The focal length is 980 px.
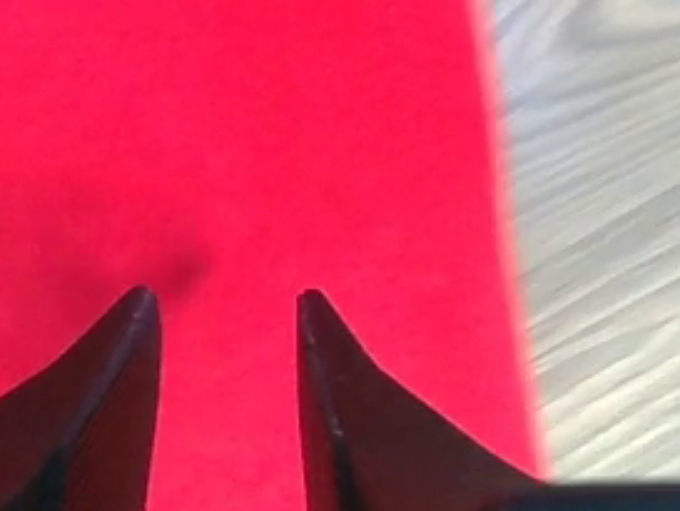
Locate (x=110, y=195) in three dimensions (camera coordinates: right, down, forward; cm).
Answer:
(-4.0, -1.0, 16.7)

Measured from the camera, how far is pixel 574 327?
21.9 centimetres

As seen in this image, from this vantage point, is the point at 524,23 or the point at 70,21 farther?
the point at 524,23

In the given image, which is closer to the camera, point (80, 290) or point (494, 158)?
point (80, 290)

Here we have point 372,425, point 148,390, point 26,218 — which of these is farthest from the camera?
point 26,218

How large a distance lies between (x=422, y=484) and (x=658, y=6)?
14.5 centimetres

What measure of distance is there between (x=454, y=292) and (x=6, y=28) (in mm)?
102

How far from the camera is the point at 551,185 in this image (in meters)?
0.20

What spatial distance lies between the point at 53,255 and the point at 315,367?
76mm

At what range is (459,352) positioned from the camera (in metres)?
0.21

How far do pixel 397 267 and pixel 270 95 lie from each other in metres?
0.04

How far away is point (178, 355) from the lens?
0.18 metres

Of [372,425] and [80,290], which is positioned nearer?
[372,425]

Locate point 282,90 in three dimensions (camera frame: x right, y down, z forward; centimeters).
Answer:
(-1.0, -2.9, 17.0)

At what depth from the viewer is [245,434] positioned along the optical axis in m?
0.20

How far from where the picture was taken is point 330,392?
0.334 feet

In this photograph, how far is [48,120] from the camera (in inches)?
6.21

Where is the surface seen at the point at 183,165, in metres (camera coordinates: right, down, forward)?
(-0.028, -0.016, 0.169)

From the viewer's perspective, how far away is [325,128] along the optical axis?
6.93 inches

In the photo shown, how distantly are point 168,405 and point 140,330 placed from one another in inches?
2.68

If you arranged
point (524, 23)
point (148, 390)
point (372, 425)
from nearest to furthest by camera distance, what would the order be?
1. point (372, 425)
2. point (148, 390)
3. point (524, 23)

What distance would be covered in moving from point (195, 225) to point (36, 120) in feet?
0.11

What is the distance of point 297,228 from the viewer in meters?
0.18
